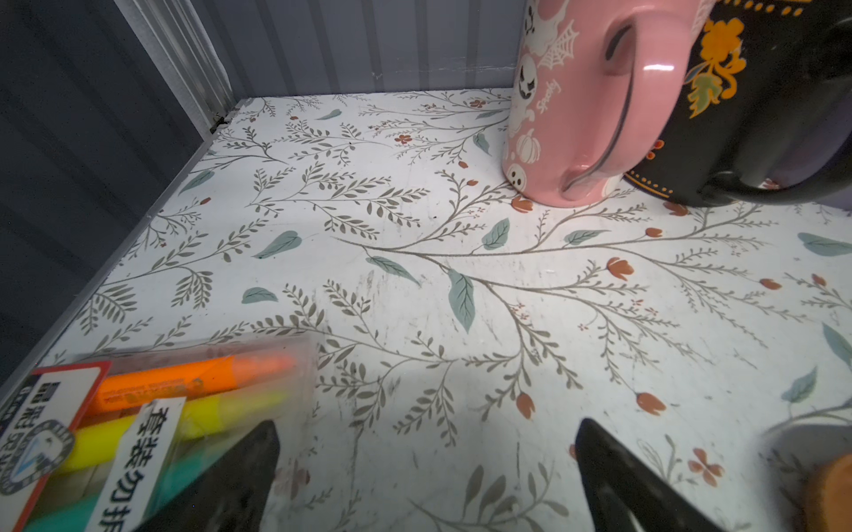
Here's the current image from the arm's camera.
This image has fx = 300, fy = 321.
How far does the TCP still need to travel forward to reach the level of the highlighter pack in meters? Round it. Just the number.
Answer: 0.03
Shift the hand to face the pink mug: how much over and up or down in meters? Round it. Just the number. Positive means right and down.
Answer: +0.09, -0.11
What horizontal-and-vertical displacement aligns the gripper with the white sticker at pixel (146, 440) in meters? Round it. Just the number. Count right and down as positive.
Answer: -0.11, +0.03
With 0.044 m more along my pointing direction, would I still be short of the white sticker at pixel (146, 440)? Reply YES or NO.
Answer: NO
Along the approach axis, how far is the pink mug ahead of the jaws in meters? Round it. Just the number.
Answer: 0.10
